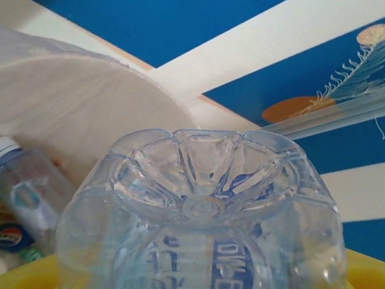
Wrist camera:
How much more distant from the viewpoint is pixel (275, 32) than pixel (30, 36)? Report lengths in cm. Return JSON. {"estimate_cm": 26.5}
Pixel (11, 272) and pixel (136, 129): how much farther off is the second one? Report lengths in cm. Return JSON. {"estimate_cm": 22.7}
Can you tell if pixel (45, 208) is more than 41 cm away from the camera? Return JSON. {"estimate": false}
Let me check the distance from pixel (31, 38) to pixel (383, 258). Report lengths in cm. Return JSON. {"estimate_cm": 70.2}
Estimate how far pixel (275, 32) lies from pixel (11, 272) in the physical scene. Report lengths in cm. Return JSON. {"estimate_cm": 46.1}
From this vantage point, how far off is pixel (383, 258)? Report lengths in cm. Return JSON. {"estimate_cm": 62.2}
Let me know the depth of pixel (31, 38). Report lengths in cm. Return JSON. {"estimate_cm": 19.2}
